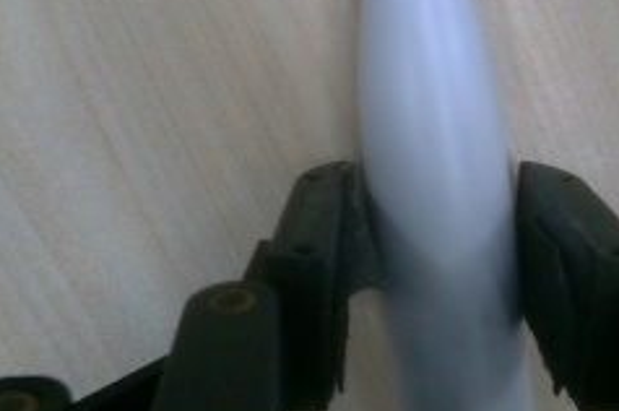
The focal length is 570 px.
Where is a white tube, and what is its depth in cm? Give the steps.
Position in the image: (430, 115)
Opposite edges: (369, 179), (508, 161)
Size in the image = √((508 - 369)² + (179 - 161)²) = 140 px
True size ≈ 2.2 cm
Depth = focal length × true size / size in the image = 570 × 2.2 / 140 = 9.0 cm
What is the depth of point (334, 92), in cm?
10.5
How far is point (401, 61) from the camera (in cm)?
8.3
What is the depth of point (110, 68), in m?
0.101
